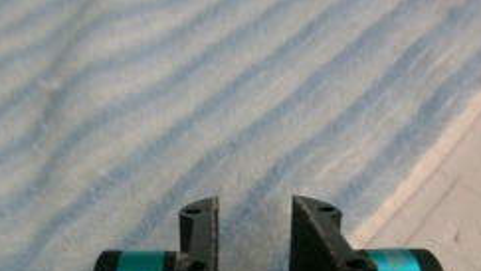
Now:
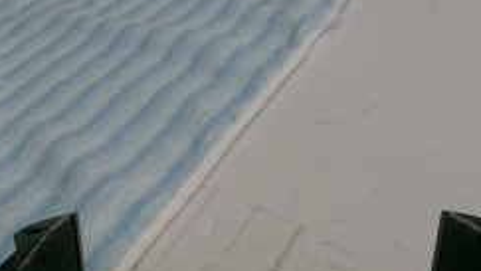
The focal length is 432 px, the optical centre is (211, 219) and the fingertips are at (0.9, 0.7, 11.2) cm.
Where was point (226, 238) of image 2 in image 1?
[478, 254]
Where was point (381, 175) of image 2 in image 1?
out of view
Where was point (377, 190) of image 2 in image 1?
out of view
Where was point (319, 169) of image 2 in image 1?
out of view
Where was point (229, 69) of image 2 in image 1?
[469, 10]
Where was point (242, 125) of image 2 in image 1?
out of view
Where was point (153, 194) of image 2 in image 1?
[376, 171]
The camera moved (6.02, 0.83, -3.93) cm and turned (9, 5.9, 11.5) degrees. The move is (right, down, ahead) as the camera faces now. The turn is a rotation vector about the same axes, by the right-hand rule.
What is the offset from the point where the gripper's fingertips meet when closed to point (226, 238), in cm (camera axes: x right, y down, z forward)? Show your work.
Match in image 1: (478, 254)
Lens distortion: small
Corrected for the turn = (478, 254) rotated by (-9, -5.9, -11.5) degrees = (432, 271)
Shift in x = 432 - 226 = 206 px
Pixels from centre = 432 - 211 = 221 px
Depth = (focal length × move right - pixels from centre × move ahead) / shift = (432 × 6.02 - 221 × (-3.93)) / 206 = (2600.64 - (-868.53)) / 206 = 3469.17 / 206 = 16.8 cm
Right of the camera = (x - centre x) × depth / focal length = (226 - 211) × 16.8 / 432 = 0.6 cm
Down from the camera = (y - centre y) × depth / focal length = (238 - 219) × 16.8 / 432 = 0.7 cm
Offset = (right, down, depth) - fingertips = (0.6, 0.7, 16.8) - (0.9, 0.7, 11.2) = (-0.3, 0.0, 5.6) cm
Between the fingers? no
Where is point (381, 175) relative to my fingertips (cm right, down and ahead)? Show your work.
Match in image 1: out of view, so can't triangulate
Depth by eye ≈ 18.3 cm
Right of the camera = (x - centre x) × depth / focal length = (381 - 211) × 18.3 / 432 = 7.2 cm
Down from the camera = (y - centre y) × depth / focal length = (175 - 219) × 18.3 / 432 = -1.9 cm
Offset = (right, down, depth) - fingertips = (7.2, -1.9, 18.3) - (0.9, 0.7, 11.2) = (6.3, -2.6, 7.1) cm
Between the fingers? no
